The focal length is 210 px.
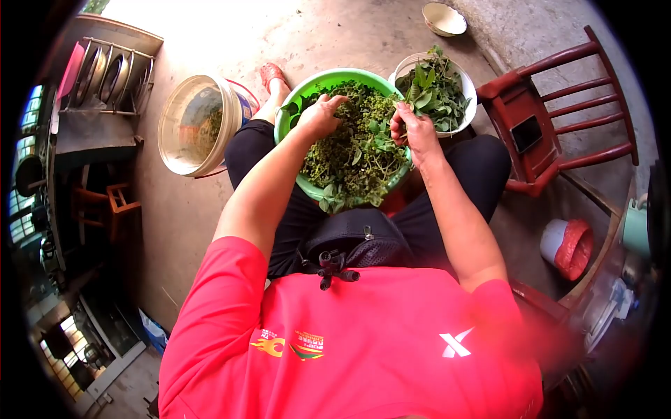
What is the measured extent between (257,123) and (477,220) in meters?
0.51

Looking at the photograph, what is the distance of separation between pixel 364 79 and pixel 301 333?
0.53 meters

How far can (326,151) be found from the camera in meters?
0.49

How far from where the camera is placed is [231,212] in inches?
9.81

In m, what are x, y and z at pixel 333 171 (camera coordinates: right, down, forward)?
(-0.010, -0.104, 0.522)

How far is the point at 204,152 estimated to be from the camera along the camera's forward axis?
2.283ft

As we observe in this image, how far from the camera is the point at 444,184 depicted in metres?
0.32

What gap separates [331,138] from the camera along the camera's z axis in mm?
492

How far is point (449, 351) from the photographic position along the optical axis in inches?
6.22

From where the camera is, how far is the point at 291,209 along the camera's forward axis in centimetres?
47.2

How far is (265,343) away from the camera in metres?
0.16

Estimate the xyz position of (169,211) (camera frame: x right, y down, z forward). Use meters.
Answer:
(-0.900, -0.011, 0.892)

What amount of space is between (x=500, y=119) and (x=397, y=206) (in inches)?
17.12

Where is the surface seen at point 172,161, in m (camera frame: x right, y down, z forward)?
(-0.532, -0.167, 0.525)

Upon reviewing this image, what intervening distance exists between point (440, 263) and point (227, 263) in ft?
1.14

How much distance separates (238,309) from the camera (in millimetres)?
170
